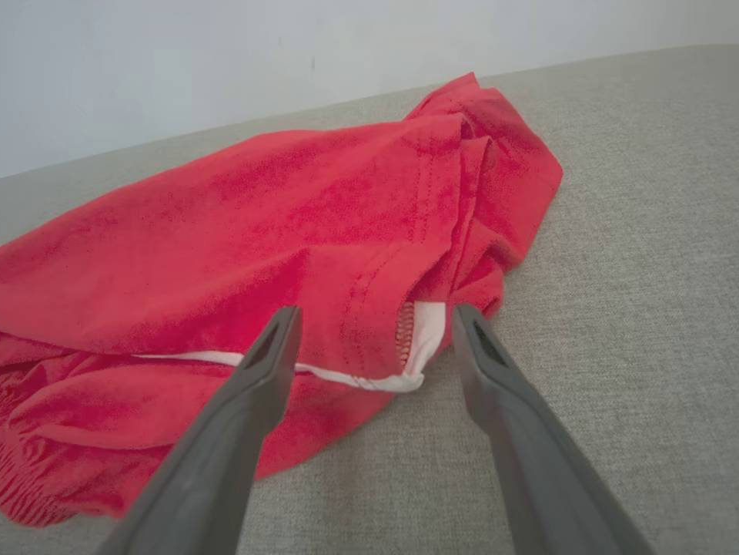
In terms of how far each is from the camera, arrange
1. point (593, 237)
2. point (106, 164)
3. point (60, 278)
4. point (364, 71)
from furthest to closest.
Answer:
point (364, 71) → point (106, 164) → point (60, 278) → point (593, 237)

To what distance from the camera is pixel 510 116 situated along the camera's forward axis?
0.648ft

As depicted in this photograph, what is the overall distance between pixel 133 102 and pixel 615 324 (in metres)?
0.68

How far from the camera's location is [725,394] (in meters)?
0.12

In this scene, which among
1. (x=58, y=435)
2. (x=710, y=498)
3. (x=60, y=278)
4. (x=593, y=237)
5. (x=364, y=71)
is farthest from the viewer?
(x=364, y=71)

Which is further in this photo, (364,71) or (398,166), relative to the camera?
(364,71)

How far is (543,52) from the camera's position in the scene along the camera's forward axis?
49.5 centimetres

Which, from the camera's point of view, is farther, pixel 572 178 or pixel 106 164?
pixel 106 164

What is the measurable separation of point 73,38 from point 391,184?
60.5cm

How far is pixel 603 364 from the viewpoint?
0.14m

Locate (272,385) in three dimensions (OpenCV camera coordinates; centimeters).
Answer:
(-2.2, 2.5, 8.6)

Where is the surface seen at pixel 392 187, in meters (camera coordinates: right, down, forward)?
(0.011, -0.040, 0.174)

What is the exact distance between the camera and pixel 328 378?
0.14m

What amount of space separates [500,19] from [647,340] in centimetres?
48.3

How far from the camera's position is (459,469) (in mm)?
130

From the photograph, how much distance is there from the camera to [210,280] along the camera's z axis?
18.5 centimetres

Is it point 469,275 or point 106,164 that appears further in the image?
point 106,164

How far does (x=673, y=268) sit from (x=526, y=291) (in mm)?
67

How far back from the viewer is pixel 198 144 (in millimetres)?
377

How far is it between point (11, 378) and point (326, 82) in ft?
1.62

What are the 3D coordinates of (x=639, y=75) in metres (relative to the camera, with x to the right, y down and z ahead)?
(0.220, -0.165, 0.301)

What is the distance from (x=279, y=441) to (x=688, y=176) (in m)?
0.25

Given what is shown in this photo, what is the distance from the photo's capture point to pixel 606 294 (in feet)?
0.53
